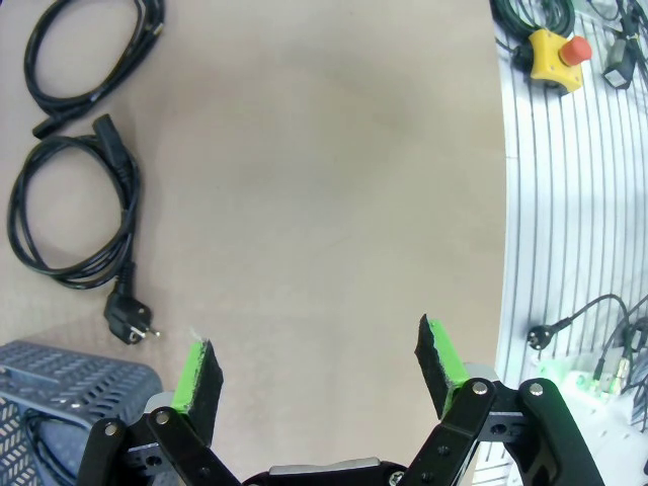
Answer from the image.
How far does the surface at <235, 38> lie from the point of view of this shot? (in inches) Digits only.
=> 11.2
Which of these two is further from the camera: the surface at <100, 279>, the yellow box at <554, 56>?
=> yellow box at <554, 56>
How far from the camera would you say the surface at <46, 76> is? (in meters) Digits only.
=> 0.271
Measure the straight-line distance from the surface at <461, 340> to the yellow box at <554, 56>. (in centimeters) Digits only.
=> 41.1
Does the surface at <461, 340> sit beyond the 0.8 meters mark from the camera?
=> No
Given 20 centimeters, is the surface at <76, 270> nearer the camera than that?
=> No
